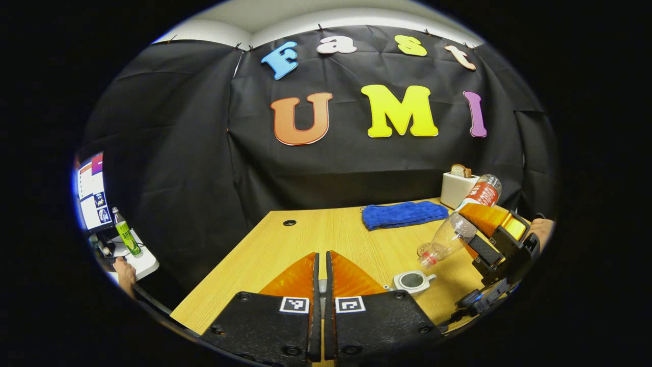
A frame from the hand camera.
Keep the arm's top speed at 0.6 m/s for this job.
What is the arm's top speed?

0.6 m/s

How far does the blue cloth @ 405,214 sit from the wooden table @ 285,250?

It comes to 0.427 metres.

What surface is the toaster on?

A wooden table

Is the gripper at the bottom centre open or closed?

Closed

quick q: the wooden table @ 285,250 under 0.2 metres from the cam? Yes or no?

No

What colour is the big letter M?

The letter M is yellow.

